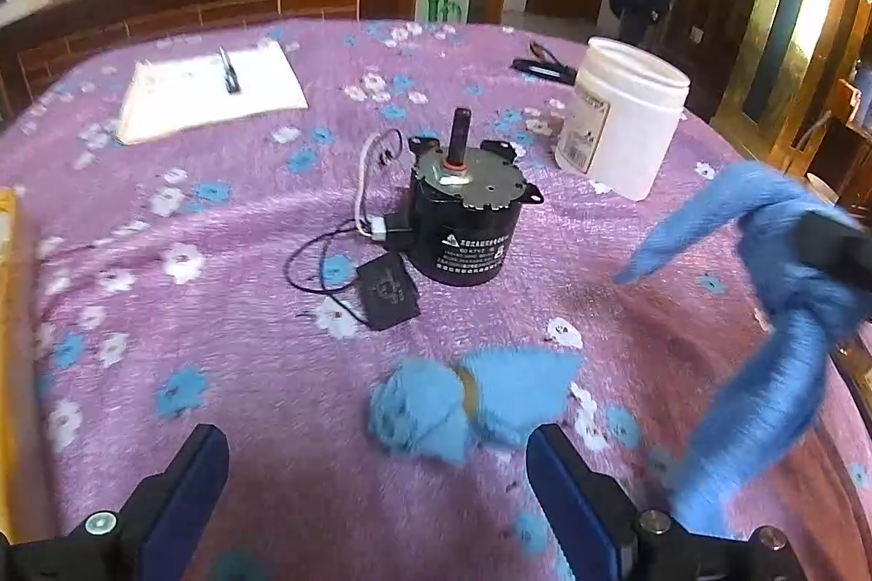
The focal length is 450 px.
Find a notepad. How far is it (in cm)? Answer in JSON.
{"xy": [182, 93], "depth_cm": 38.8}
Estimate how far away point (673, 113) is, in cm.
24.5
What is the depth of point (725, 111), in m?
1.607
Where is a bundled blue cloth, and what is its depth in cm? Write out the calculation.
Position in the image: (519, 390)
Edge pixels: (471, 353), (480, 442)
Size in the image = sqrt((480 - 471)**2 + (442 - 353)**2) = 89 px
Actual size ~ 3.5 cm
Depth = focal length * actual size / size in the image = 450 * 3.5 / 89 = 17.7 cm
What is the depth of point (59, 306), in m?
0.212
